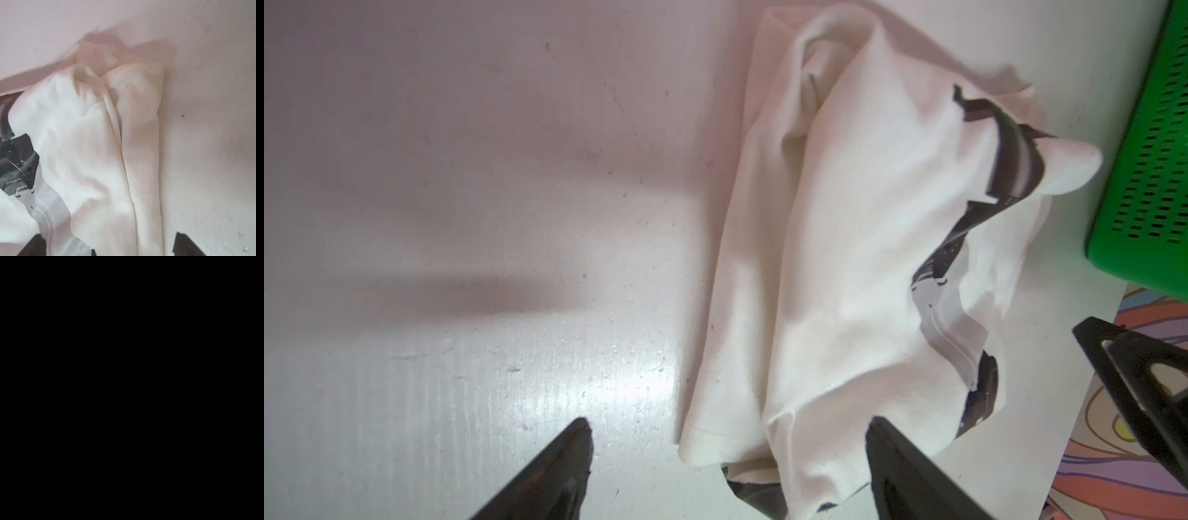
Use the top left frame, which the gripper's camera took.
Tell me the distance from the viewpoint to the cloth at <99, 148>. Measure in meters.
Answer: Roughly 0.146 m from the viewpoint.
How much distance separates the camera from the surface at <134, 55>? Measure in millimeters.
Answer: The surface at <134, 55> sits about 165 mm away.
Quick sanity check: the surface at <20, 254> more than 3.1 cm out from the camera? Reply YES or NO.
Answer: YES
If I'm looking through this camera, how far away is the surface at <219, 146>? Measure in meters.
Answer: It's about 0.141 m away.
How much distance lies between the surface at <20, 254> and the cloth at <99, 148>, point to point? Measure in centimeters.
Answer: 8.3 cm or so.
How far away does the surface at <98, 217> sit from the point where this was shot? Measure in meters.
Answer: Close to 0.148 m.
